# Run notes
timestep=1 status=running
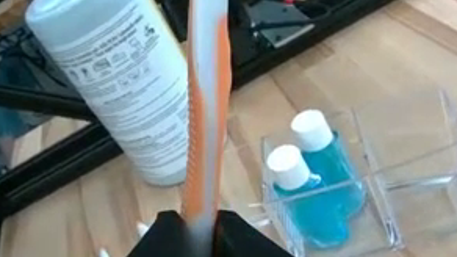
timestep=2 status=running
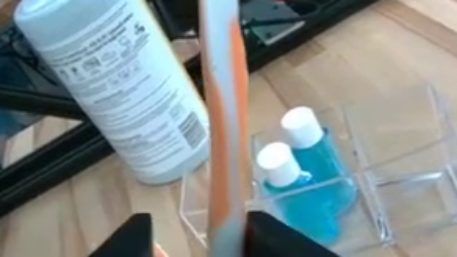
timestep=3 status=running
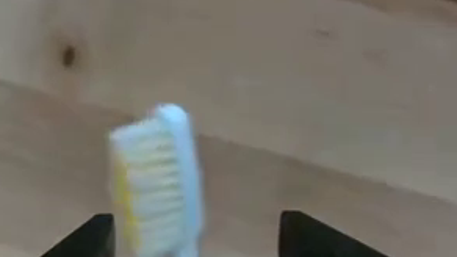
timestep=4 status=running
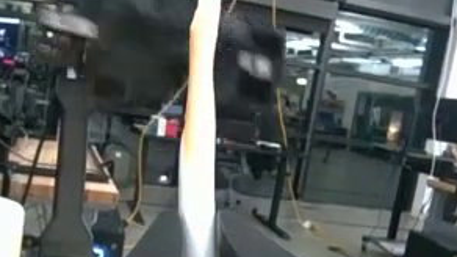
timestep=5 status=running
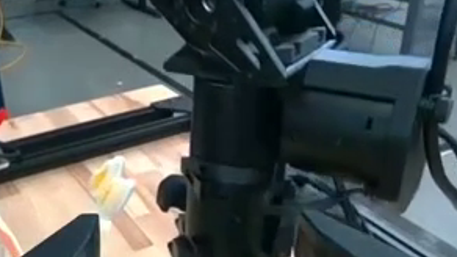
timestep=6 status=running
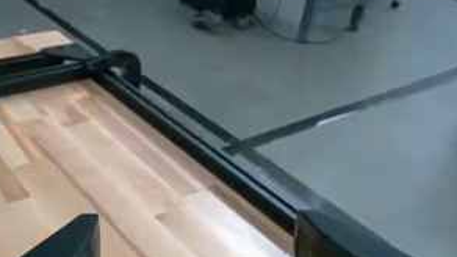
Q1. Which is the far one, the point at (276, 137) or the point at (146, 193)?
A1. the point at (276, 137)

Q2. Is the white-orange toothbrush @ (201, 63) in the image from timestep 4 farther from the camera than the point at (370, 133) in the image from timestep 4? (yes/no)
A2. no

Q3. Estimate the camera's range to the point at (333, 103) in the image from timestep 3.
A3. 10.4 centimeters

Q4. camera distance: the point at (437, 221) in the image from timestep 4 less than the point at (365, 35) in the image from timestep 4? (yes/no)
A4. yes

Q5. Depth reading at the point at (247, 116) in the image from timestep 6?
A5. 250.9 centimeters

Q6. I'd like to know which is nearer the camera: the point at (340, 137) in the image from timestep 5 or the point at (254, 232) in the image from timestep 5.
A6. the point at (340, 137) in the image from timestep 5

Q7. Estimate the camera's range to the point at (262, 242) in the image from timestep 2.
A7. 9.8 centimeters

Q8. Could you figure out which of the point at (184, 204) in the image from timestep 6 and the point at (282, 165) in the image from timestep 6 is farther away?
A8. the point at (282, 165) in the image from timestep 6

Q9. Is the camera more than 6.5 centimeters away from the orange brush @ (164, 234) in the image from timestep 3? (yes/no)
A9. yes

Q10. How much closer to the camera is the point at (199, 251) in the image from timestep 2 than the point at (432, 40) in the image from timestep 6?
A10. 341.5 centimeters

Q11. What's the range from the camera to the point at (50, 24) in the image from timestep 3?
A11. 9.9 centimeters

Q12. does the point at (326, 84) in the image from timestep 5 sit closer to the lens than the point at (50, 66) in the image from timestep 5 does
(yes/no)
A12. yes

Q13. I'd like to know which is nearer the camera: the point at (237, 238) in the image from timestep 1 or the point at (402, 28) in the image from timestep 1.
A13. the point at (237, 238) in the image from timestep 1

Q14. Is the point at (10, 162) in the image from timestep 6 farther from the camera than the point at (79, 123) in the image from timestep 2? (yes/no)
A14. no

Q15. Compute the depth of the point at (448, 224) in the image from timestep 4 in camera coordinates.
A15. 385.9 centimeters

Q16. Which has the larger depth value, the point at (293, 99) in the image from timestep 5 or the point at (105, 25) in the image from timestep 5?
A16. the point at (105, 25) in the image from timestep 5

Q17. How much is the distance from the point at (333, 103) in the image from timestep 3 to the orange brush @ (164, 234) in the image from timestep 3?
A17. 4.4 centimeters

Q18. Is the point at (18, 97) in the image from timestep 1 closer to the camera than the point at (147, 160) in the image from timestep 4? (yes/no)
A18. yes

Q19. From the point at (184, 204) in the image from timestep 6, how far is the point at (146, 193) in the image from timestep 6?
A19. 4.0 centimeters

